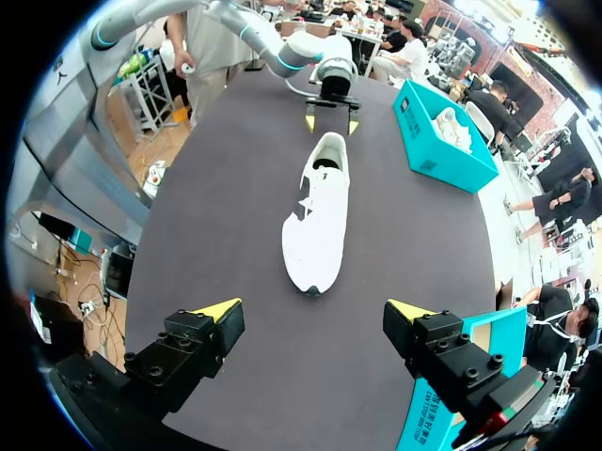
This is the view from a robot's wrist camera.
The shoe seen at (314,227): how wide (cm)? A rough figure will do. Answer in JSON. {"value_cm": 9}
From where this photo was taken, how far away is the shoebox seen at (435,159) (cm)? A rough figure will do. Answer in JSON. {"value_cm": 44}
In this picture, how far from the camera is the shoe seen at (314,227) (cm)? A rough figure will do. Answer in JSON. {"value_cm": 32}
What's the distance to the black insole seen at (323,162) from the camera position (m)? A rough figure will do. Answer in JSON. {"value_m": 0.38}
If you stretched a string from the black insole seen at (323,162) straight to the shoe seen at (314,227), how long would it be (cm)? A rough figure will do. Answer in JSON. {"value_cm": 15}
